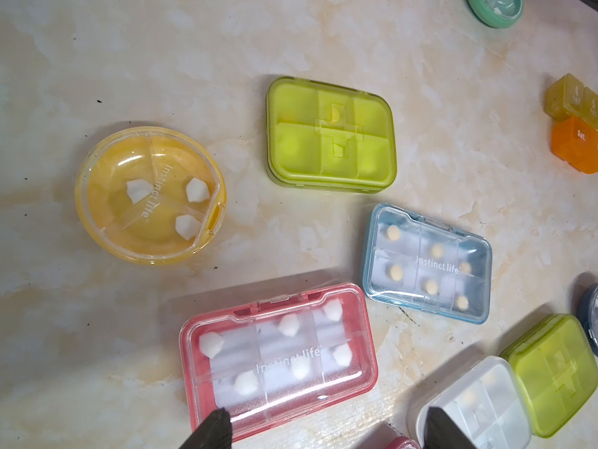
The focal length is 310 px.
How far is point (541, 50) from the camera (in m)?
0.360
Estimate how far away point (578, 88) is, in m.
0.336
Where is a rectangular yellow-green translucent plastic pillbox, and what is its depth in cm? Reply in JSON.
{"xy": [330, 124], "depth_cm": 21.7}
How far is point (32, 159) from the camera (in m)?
0.167
